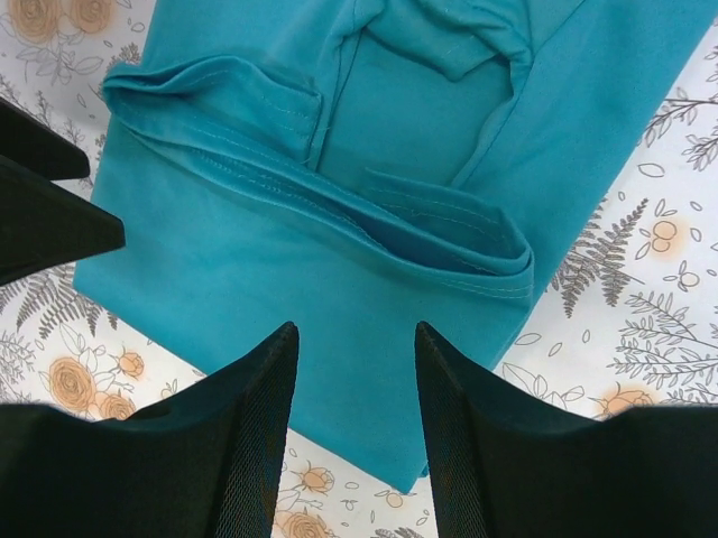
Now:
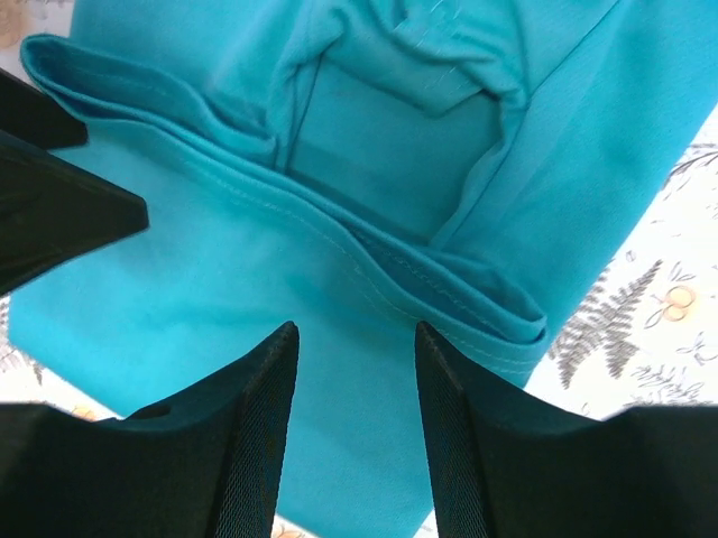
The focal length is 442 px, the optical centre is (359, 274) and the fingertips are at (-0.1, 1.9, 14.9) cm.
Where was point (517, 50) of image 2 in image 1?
[524, 19]
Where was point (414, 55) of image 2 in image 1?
[441, 21]
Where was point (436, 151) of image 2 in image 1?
[456, 108]
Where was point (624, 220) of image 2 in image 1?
[613, 160]
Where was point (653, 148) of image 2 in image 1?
[636, 99]
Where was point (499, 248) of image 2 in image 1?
[508, 187]
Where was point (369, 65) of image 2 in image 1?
[402, 34]
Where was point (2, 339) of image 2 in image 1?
[68, 288]
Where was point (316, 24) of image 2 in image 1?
[362, 0]
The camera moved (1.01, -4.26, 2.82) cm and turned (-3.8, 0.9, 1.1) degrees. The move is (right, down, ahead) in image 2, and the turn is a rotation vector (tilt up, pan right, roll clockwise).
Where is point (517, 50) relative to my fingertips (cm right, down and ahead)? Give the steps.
In image 1: (524, 19)
Lens distortion: small
With the camera's turn undone = (524, 19) rotated by (3.8, -0.9, -1.1) degrees = (518, -23)
Parallax in y = -23 - 50 = -73 px
Pixels from centre = -23 - 274 = -297 px
Depth = (focal length * move down - pixels from centre * move ahead) / parallax = (442 * (-4.26) - (-297) * 2.82) / (-73) = (-1882.92 - (-837.54)) / (-73) = -1045.38 / (-73) = 14.3 cm
Right of the camera = (x - centre x) * depth / focal length = (517 - 359) * 14.3 / 442 = 5.1 cm
Down from the camera = (y - centre y) * depth / focal length = (50 - 274) * 14.3 / 442 = -7.2 cm
Offset = (right, down, depth) - fingertips = (5.1, -7.2, 14.3) - (-0.1, 1.9, 14.9) = (5.2, -9.1, -0.6) cm
Would the fingertips close on that exact spot? no
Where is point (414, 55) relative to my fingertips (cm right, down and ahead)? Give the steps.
In image 1: (441, 21)
Lens distortion: small
With the camera's turn undone = (441, 21) rotated by (3.8, -0.9, -1.1) degrees = (432, -20)
Parallax in y = -20 - 55 = -75 px
Pixels from centre = -20 - 274 = -294 px
Depth = (focal length * move down - pixels from centre * move ahead) / parallax = (442 * (-4.26) - (-294) * 2.82) / (-75) = (-1882.92 - (-829.08)) / (-75) = -1053.84 / (-75) = 14.1 cm
Right of the camera = (x - centre x) * depth / focal length = (414 - 359) * 14.1 / 442 = 1.8 cm
Down from the camera = (y - centre y) * depth / focal length = (55 - 274) * 14.1 / 442 = -7.0 cm
Offset = (right, down, depth) - fingertips = (1.8, -7.0, 14.1) - (-0.1, 1.9, 14.9) = (1.9, -8.9, -0.8) cm
Would the fingertips close on that exact spot? no
